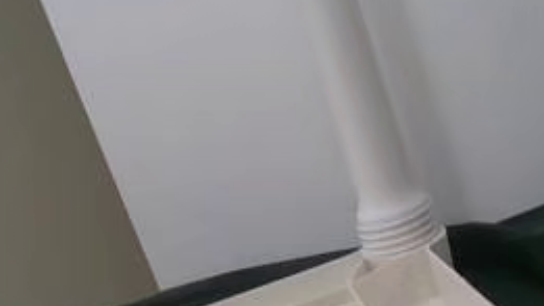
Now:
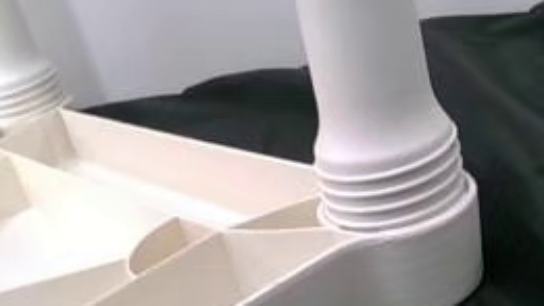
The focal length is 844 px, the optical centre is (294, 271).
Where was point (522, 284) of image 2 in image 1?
out of view
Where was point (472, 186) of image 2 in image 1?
out of view
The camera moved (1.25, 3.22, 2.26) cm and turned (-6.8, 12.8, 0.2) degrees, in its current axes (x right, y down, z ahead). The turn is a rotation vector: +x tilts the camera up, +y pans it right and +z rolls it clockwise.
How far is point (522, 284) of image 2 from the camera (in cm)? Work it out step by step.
Match in image 1: out of view, so can't triangulate
Estimated depth: about 28.0 cm
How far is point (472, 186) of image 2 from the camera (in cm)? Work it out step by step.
Match in image 1: out of view, so can't triangulate
Estimated depth: about 29.9 cm
